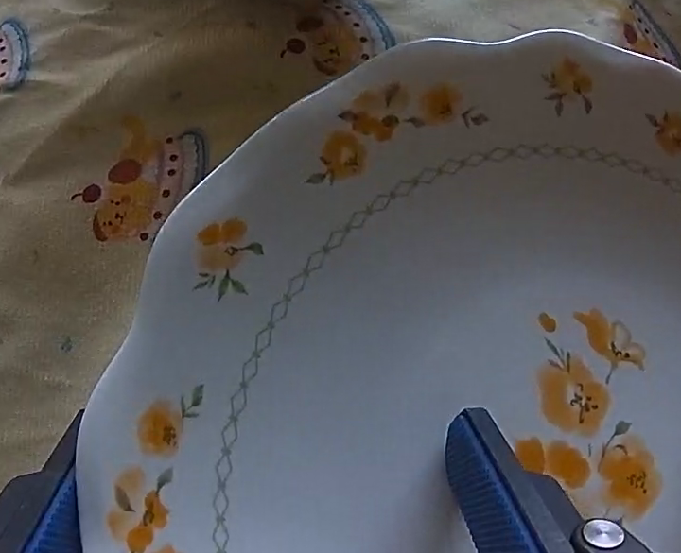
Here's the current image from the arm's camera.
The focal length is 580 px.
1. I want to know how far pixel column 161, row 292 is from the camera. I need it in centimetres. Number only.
10.1
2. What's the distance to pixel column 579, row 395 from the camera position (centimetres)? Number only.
13.0
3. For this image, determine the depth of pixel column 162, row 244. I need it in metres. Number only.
0.103
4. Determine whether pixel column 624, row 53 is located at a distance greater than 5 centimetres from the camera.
yes
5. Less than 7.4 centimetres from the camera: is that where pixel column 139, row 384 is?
no
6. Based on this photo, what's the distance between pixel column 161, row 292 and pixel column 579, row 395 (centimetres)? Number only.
9.8
